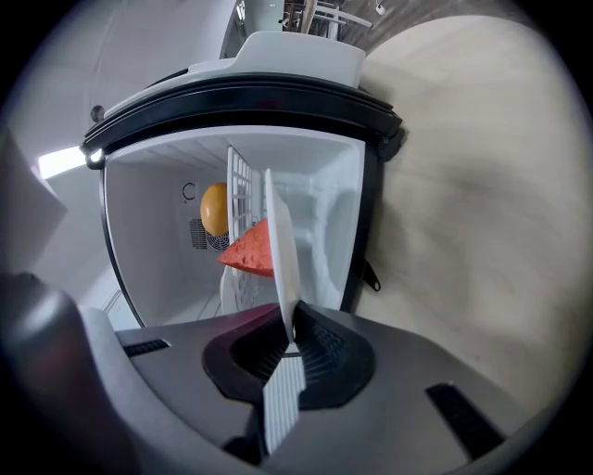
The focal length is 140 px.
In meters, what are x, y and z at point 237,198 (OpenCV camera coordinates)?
(-0.099, -0.065, 0.219)

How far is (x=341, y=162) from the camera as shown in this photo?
7.79 inches

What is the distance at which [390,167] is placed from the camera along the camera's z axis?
0.548 ft

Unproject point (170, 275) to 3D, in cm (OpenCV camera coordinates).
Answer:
(-35.3, 10.4, 30.9)

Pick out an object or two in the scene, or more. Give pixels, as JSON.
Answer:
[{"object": "wire shelf", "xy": [237, 181]}]

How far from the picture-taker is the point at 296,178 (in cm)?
35.1

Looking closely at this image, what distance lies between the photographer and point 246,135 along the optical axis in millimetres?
141

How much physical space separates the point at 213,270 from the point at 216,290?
2.56 inches

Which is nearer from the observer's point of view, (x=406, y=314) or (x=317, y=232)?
(x=406, y=314)

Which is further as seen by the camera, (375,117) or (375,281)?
(375,281)

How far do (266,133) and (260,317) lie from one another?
0.180 m

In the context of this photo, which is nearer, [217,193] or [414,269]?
[414,269]

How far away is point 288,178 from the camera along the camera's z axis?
34.9cm

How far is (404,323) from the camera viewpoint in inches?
5.53

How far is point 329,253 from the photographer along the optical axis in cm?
25.4

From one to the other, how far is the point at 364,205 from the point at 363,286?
0.474 feet

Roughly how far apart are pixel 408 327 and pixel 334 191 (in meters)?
0.232

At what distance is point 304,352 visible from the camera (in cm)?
9.1
